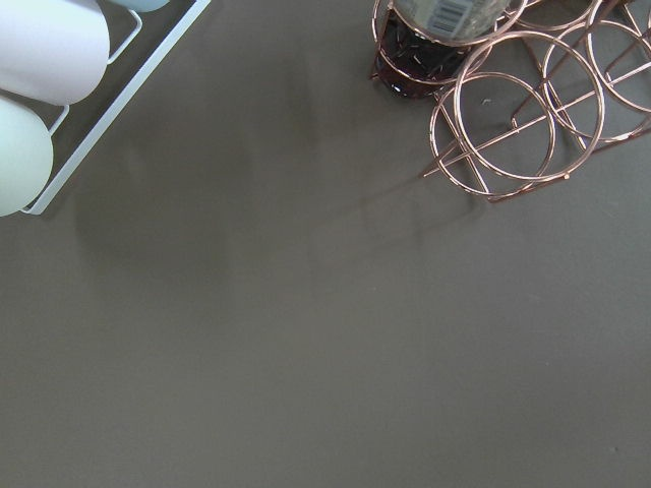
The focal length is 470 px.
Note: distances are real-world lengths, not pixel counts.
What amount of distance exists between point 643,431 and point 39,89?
49.7 cm

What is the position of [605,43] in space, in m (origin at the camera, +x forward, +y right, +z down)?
(0.394, 0.234, -0.171)

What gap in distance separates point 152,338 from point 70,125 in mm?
182

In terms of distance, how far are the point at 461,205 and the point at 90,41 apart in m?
0.285

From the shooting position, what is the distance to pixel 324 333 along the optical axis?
376 mm

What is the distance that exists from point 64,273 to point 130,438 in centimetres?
13.9

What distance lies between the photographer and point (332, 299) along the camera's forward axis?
37.8cm

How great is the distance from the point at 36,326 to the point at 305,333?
21.2 cm

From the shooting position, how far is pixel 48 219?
37.5 cm

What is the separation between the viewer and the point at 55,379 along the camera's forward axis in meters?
0.369

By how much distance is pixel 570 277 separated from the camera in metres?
0.383

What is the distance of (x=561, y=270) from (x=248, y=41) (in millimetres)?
316

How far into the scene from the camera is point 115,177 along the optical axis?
37.8 centimetres

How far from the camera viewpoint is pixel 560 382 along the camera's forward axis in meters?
0.378

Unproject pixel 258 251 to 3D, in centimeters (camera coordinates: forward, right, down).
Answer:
(37.8, -5.4, 0.4)

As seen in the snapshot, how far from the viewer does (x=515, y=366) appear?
1.241ft

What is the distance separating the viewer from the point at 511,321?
0.380 m

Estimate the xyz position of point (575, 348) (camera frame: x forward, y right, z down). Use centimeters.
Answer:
(38.0, 20.0, 8.2)
